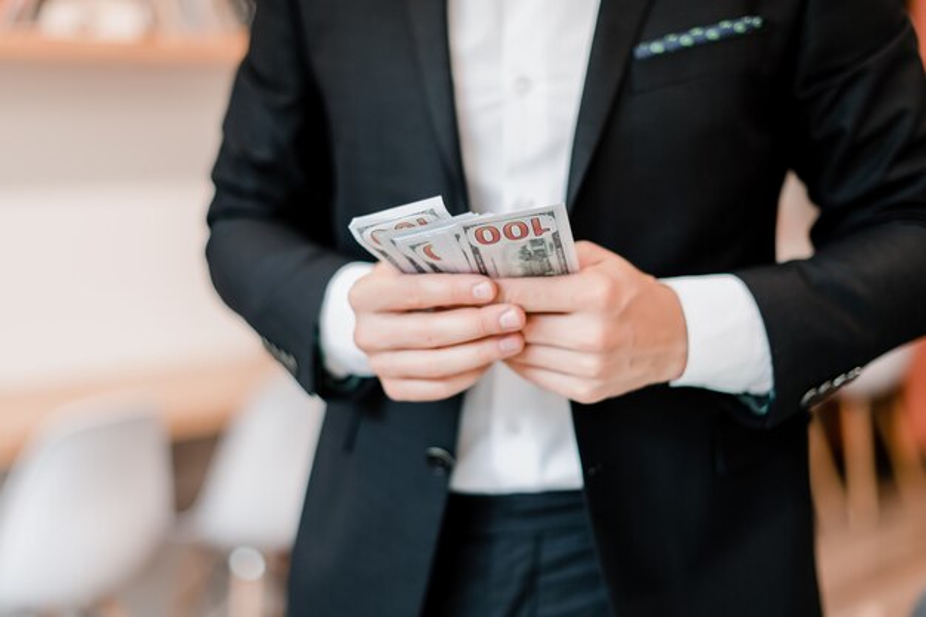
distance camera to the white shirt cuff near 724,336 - 924 millimeters
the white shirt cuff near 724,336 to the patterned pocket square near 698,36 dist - 203 millimeters
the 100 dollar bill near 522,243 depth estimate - 853 millimeters
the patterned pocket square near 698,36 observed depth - 950 millimeters
